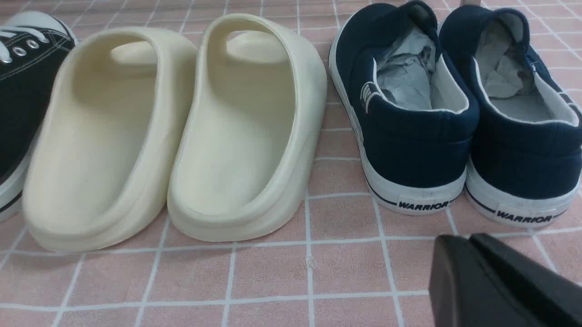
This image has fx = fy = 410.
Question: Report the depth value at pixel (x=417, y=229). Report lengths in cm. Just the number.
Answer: 27.8

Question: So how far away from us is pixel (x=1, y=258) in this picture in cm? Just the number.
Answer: 27.5

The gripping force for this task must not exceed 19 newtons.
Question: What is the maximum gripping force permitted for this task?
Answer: The maximum permitted gripping force is 19 newtons.

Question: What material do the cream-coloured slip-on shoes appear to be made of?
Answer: Moulded foam or rubber

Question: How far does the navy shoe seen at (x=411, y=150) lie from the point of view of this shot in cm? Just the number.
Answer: 25.1

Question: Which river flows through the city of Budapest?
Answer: The Danube flows through Budapest.

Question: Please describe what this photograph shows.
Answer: The photograph shows a row of footwear, including cream slip-ons, a pair of dark blue shoes with white soles and part of a black shoe, with a dark object in the lower right corner.

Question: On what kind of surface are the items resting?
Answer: A pinkish tiled surface

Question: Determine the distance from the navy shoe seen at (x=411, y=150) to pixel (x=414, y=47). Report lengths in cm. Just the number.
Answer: 10.9

